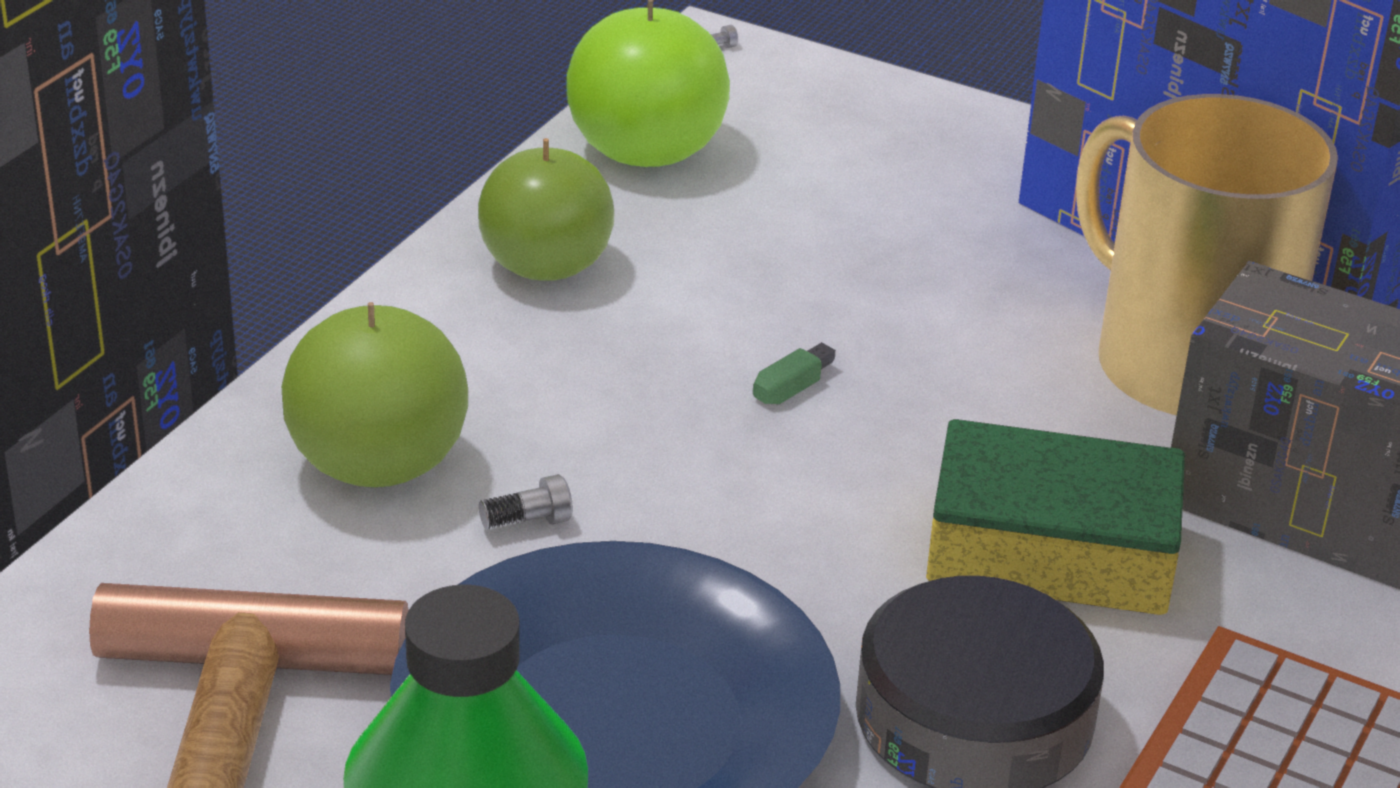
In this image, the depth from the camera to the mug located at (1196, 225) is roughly 39.9in.
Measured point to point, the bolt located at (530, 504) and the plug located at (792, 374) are 5.4in apart.
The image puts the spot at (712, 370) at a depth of 42.5in.
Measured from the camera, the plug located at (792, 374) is 41.7in away.
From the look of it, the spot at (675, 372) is 42.4in from the camera.
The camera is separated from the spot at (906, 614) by 35.6in.
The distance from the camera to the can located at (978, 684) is 34.5in.
